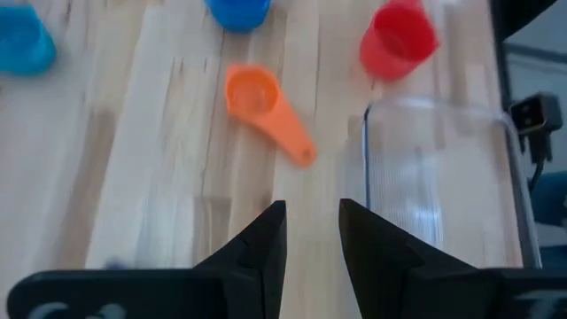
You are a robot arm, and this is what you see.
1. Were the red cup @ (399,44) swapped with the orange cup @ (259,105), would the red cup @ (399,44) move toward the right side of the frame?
no
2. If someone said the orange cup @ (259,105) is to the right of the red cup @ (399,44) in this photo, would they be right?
no
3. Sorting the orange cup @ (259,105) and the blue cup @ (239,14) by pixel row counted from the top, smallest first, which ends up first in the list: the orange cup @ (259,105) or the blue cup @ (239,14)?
the blue cup
